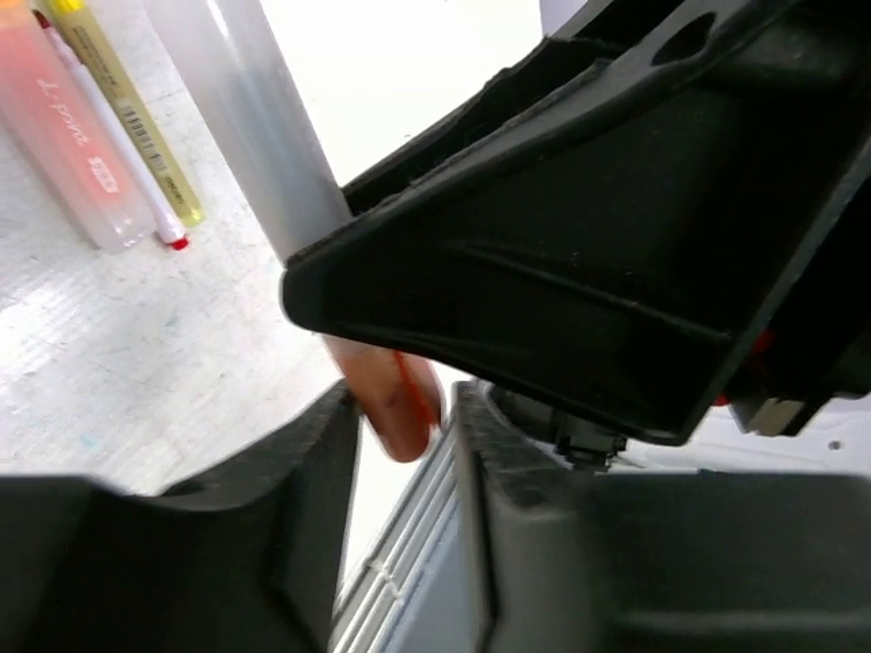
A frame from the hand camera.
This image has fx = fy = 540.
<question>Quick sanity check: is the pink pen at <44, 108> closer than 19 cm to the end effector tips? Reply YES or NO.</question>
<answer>YES</answer>
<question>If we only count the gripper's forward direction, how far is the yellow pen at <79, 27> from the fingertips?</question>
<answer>10.5 cm</answer>
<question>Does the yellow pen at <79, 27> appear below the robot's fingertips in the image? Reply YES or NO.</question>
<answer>NO</answer>
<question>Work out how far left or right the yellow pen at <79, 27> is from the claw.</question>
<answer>left: 10.9 cm</answer>
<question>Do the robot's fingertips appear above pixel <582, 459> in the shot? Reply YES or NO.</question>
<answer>YES</answer>
